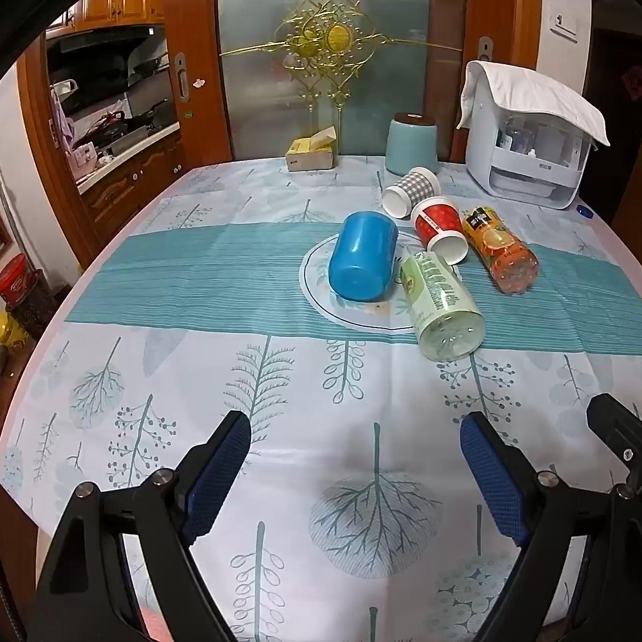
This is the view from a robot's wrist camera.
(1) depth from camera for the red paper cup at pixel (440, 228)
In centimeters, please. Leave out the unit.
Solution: 35.1
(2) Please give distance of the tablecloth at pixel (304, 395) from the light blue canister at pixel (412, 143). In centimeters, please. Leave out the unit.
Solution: 53.5
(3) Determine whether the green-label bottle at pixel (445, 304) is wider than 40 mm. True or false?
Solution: true
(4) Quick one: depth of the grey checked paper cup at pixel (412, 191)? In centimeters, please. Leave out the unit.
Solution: 42.7
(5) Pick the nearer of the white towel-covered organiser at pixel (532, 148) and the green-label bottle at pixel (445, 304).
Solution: green-label bottle
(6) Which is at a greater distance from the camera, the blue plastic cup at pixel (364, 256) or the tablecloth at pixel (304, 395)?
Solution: blue plastic cup
